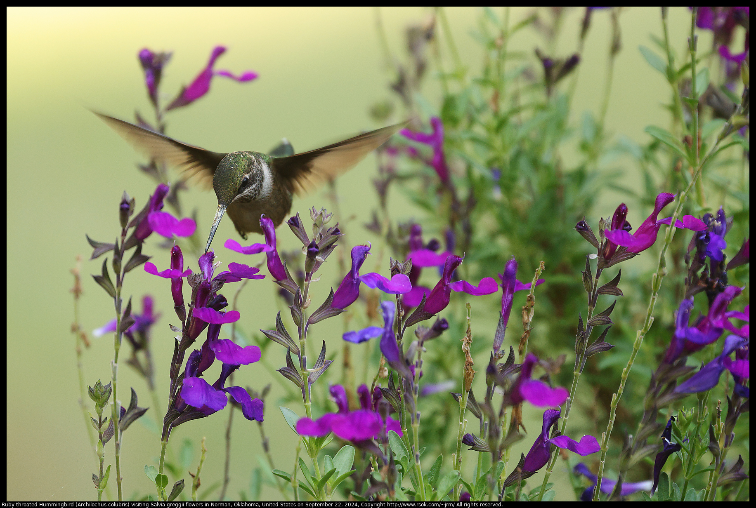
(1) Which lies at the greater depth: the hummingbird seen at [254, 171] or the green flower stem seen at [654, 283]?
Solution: That would be the hummingbird.
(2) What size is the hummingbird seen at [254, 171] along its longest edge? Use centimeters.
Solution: That's around 11.5 cm.
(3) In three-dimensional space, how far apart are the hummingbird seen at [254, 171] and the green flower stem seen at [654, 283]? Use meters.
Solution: The distance is about 0.149 m.
